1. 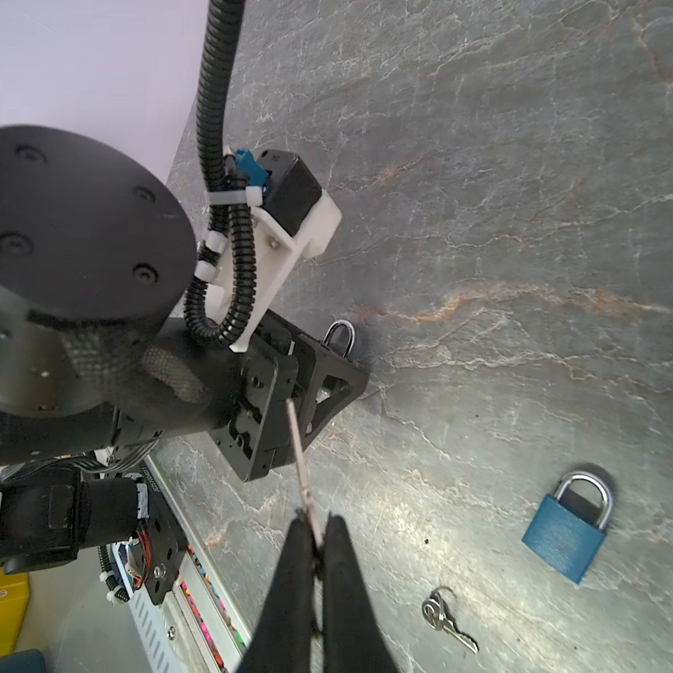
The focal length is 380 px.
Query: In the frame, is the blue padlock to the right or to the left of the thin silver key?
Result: right
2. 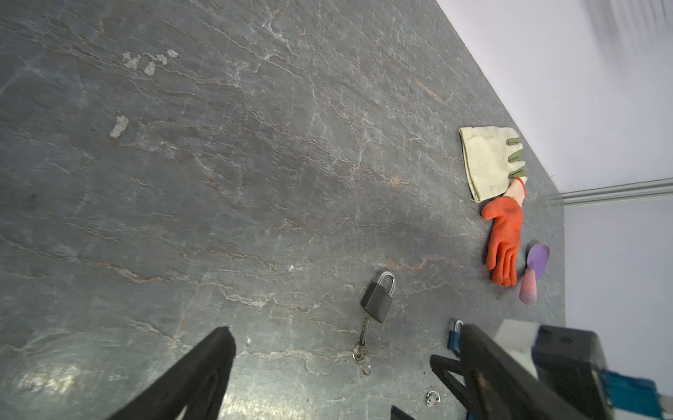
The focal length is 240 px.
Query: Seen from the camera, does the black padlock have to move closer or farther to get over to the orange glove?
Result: farther
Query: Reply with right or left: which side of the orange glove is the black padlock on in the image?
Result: left
